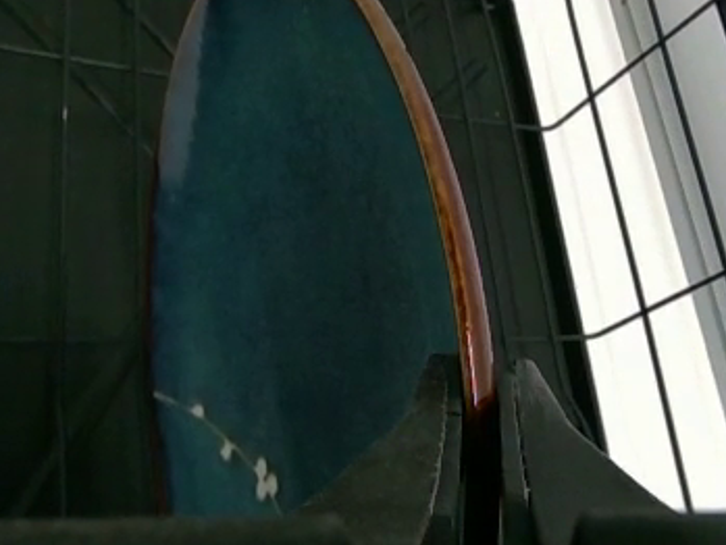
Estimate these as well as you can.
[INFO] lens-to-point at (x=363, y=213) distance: 0.19 meters
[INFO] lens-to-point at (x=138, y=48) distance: 0.39 meters
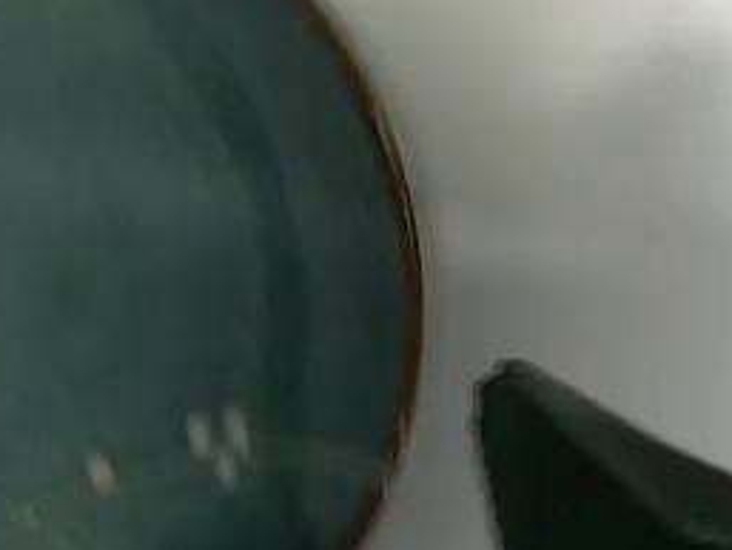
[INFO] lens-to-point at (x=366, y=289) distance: 0.25 meters
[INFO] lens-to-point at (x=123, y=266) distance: 0.26 meters
